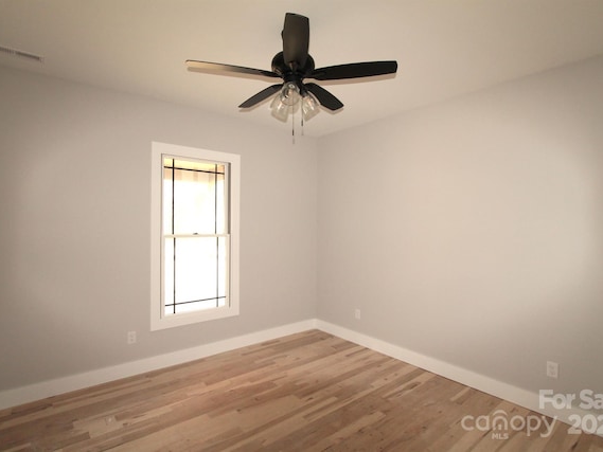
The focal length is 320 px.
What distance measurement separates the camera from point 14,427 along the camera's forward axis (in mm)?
2381

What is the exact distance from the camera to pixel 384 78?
262 cm

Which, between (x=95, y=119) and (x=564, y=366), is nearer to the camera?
(x=564, y=366)

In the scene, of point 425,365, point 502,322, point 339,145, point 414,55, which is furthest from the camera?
point 339,145

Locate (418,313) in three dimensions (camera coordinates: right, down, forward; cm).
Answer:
(125, 94, 339)

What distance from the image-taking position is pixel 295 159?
439 centimetres

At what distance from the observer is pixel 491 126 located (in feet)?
9.25

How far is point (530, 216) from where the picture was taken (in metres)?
2.58

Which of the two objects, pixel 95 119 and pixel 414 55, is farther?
pixel 95 119

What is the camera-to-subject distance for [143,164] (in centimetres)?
322

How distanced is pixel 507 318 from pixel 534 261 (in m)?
0.54

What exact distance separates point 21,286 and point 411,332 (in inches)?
142

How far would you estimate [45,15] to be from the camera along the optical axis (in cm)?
198

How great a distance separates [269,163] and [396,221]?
1.75 metres

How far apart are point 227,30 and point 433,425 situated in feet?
10.3

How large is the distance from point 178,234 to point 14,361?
165cm

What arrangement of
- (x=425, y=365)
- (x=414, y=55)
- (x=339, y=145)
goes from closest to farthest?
(x=414, y=55) → (x=425, y=365) → (x=339, y=145)

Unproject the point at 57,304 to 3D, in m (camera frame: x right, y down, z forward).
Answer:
(-2.09, 0.67, 2.81)

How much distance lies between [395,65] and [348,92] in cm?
145

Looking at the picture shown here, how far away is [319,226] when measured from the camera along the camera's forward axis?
4600 millimetres

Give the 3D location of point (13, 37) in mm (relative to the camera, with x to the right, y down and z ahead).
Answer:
(-1942, -1274, 2215)

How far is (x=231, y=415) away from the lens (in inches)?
98.9

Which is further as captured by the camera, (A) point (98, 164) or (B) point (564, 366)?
(A) point (98, 164)
